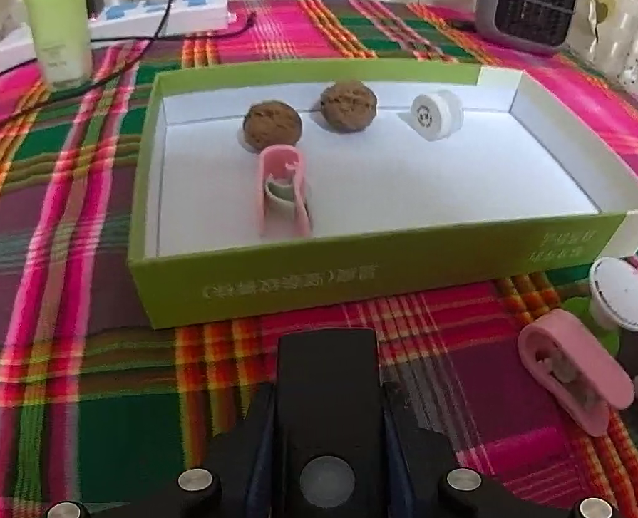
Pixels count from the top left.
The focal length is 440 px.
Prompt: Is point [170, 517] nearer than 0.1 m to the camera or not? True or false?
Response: true

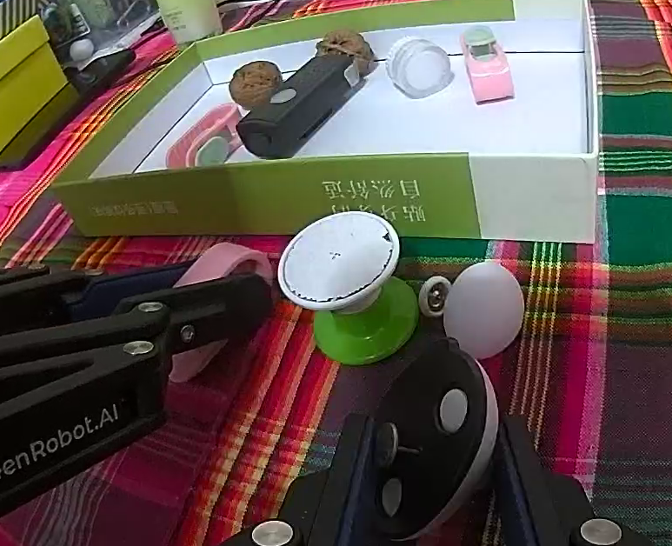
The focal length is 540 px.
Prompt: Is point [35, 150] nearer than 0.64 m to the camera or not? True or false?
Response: true

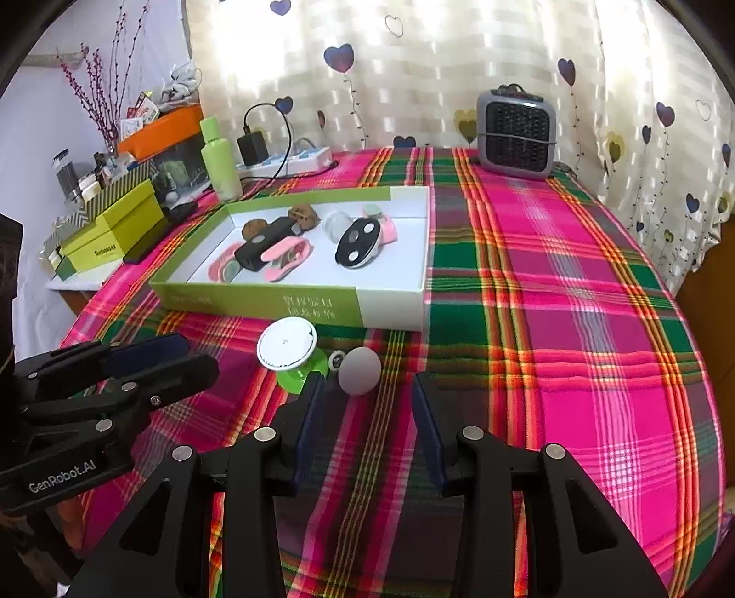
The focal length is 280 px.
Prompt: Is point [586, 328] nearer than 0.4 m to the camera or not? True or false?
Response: true

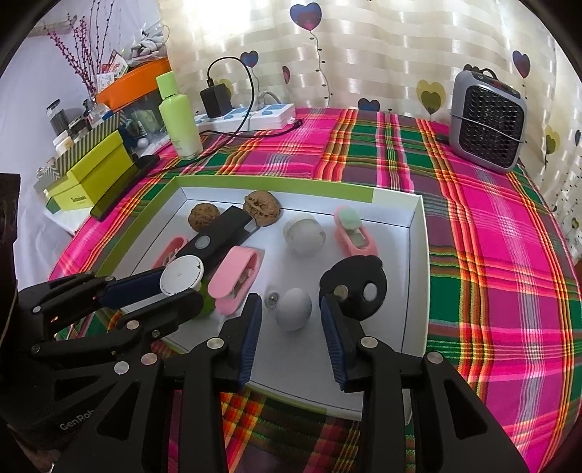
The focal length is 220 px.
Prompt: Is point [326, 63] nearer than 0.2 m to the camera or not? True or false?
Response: false

